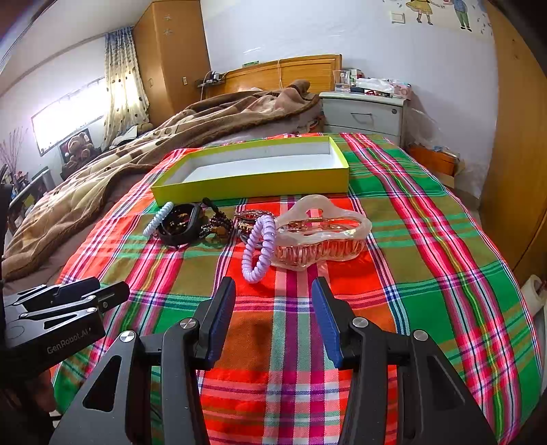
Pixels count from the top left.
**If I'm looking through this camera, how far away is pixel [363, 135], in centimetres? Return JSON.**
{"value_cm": 44.4}

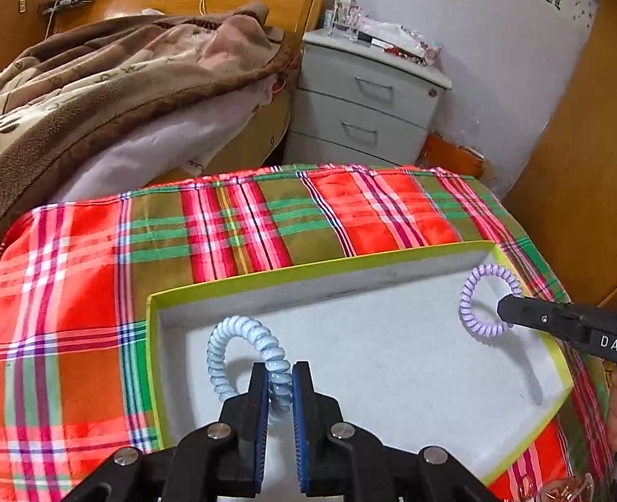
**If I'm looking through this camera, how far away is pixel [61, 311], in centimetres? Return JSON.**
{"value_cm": 13.8}

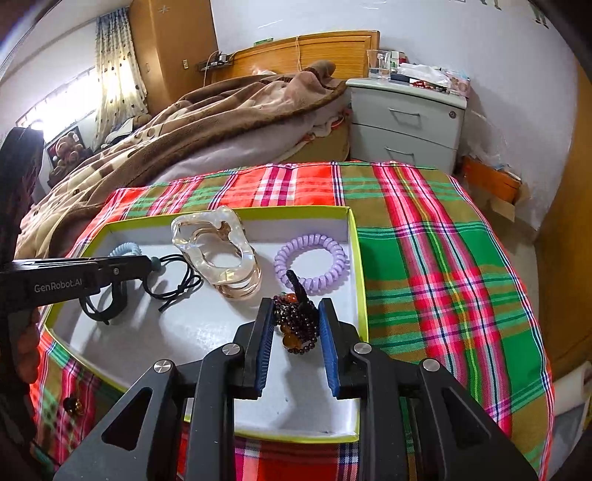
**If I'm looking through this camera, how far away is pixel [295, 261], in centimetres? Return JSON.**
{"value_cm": 17.4}

